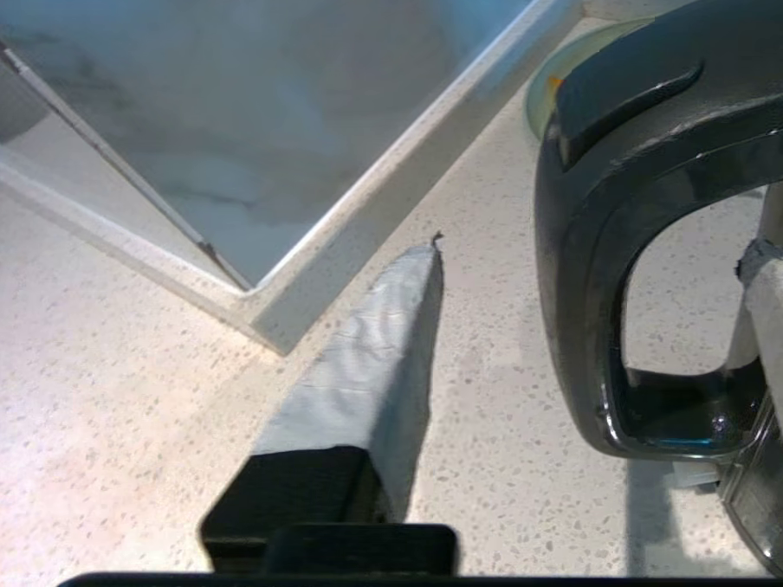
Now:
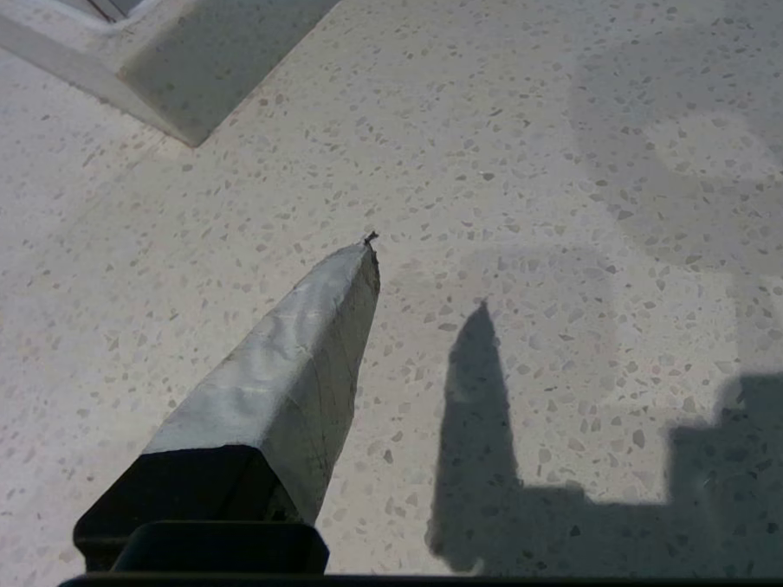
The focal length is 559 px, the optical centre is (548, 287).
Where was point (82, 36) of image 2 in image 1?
[227, 299]
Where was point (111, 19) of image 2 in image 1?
[246, 289]
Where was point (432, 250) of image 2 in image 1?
[435, 429]
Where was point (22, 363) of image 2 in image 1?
[180, 503]
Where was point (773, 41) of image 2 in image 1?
[641, 291]
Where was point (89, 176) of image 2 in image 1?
[215, 375]
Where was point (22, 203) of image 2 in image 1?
[172, 394]
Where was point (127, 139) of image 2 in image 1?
[239, 349]
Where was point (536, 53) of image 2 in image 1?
[500, 295]
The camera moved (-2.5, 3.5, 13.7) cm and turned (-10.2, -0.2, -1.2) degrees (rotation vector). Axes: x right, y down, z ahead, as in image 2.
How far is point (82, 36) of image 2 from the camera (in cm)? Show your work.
Same point in image 1: (227, 299)
Lens distortion: too large to triangulate
Depth by eye ~ 20.3 cm
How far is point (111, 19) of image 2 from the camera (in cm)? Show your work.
Same point in image 1: (246, 289)
Lens distortion: too large to triangulate
Depth by eye ~ 20.0 cm
